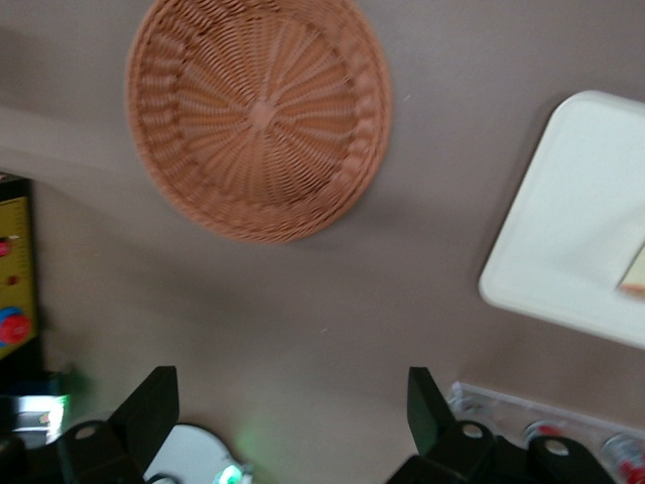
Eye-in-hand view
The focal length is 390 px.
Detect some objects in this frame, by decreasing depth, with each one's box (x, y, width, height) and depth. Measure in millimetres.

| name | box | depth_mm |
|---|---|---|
| yellow black control box | [0, 172, 38, 188] | 560 |
| white cutting board | [480, 92, 165, 256] | 468 |
| brown wicker basket | [127, 0, 264, 242] | 465 |

